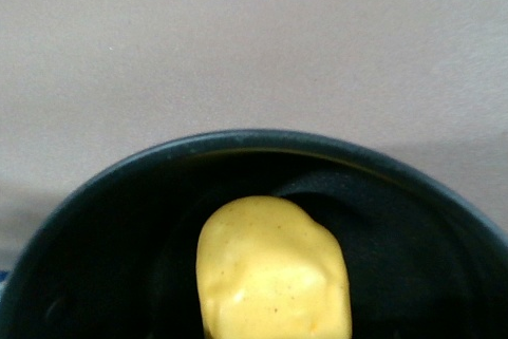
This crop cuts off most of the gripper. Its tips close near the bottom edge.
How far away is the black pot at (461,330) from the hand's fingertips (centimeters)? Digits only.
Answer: 7.7
